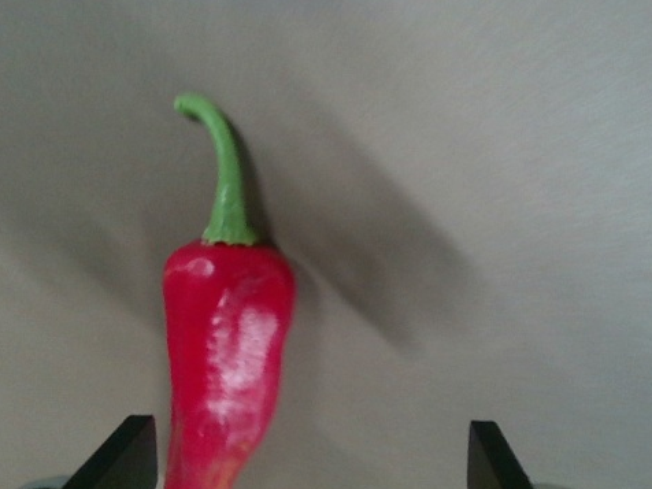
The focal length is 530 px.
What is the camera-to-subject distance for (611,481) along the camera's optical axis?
0.624 feet

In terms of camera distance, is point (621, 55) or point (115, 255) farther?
point (115, 255)

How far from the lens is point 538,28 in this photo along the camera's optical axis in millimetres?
147

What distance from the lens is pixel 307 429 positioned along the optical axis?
0.209 metres

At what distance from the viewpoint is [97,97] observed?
7.00 inches

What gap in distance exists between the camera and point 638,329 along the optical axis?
170 mm

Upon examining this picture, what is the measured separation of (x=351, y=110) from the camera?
0.165m

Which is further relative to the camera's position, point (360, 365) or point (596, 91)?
point (360, 365)

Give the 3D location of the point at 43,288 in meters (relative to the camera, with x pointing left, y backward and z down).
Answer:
(0.109, -0.208, 0.017)

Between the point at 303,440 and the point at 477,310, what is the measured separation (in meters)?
0.088

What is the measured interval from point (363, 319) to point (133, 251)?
87 mm

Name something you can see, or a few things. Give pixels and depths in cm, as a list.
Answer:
- red chili pepper (226, 367): 16.4 cm

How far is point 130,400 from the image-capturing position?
0.219 meters

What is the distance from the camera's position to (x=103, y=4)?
16.7 centimetres

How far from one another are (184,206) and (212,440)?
0.079 m

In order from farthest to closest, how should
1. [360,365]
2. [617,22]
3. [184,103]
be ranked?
1. [360,365]
2. [184,103]
3. [617,22]

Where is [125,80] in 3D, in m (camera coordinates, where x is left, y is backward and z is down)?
(0.065, -0.174, -0.053)

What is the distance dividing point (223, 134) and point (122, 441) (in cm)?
9.2
